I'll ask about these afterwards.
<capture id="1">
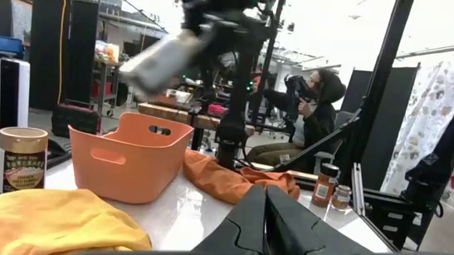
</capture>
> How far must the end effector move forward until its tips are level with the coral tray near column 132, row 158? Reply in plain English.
Along the tool axis, the coral tray near column 132, row 158 sits beyond the tool tip by 0.321 m.
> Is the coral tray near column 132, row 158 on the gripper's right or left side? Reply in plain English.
From the hand's current position, the coral tray near column 132, row 158 is to the left.
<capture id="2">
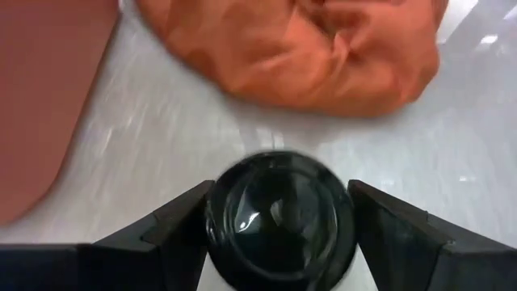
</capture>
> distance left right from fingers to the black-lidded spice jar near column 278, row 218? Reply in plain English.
The left/right gap between the gripper fingers and the black-lidded spice jar near column 278, row 218 measures 0.004 m left.
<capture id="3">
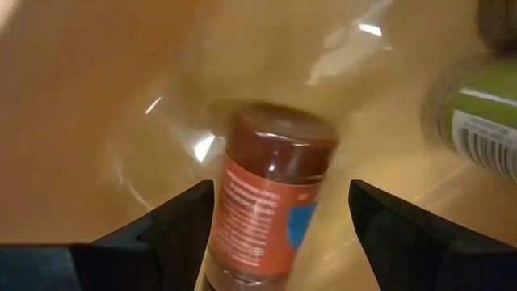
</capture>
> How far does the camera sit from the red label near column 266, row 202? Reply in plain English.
Measured from the camera, the red label near column 266, row 202 is 0.094 m away.
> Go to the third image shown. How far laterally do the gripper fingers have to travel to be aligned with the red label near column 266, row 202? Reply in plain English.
Measured sideways from the fingers, the position of the red label near column 266, row 202 is 0.008 m left.
